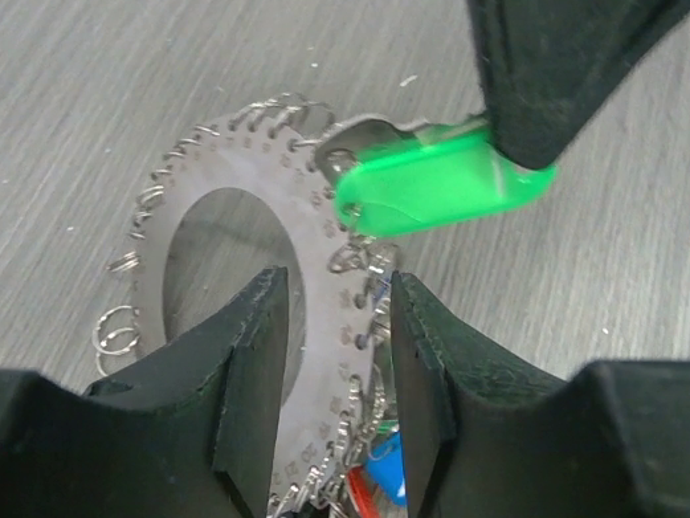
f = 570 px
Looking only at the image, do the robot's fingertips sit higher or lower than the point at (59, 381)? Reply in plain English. In the image, the robot's fingertips appear higher than the point at (59, 381).
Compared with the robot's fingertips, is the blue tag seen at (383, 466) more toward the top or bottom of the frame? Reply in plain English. The blue tag seen at (383, 466) is nearer the bottom of the frame than the robot's fingertips.
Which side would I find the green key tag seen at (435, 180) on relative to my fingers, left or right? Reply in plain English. Compared with the jaws, the green key tag seen at (435, 180) is off to the right.
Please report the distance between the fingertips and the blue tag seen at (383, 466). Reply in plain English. From the fingertips, the distance to the blue tag seen at (383, 466) comes to 0.091 m.
